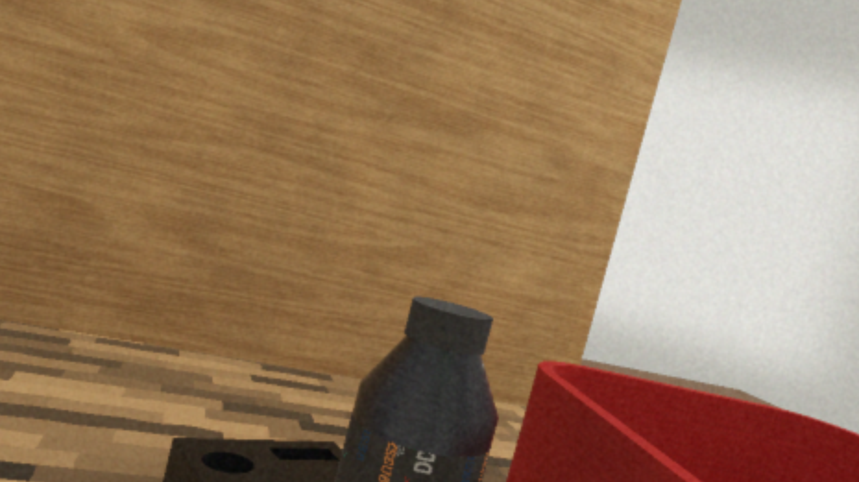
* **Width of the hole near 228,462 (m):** 0.021
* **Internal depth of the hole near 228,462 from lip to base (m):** 0.008
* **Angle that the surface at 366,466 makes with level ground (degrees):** 90
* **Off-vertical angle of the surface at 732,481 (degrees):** 0
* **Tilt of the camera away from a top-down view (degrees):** 88
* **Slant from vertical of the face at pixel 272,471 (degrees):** 90
